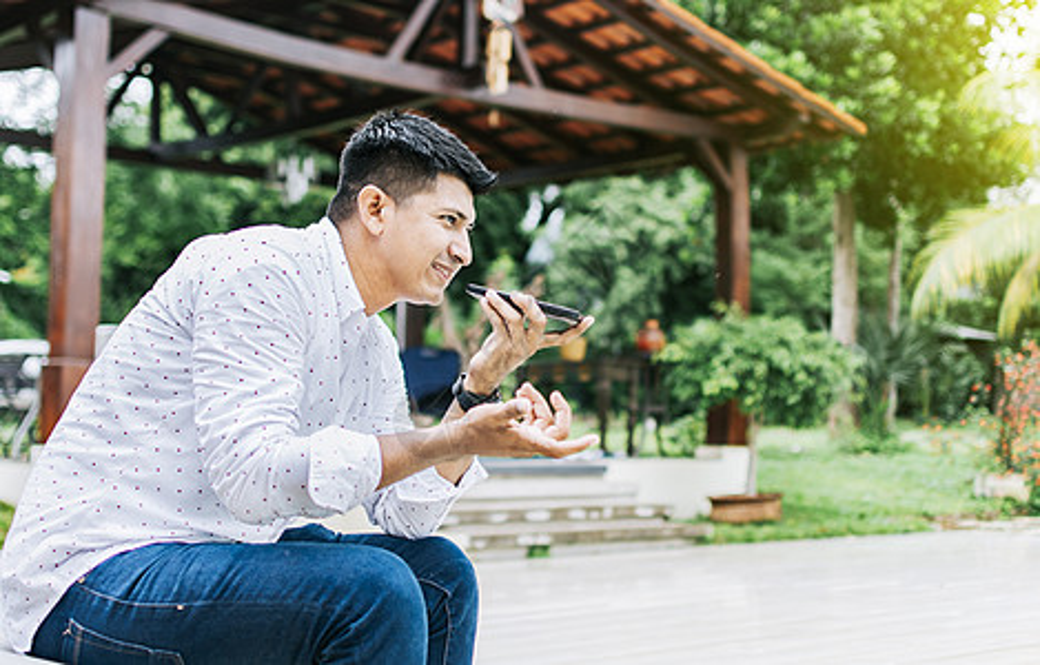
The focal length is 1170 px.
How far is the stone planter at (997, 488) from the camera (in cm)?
797.3
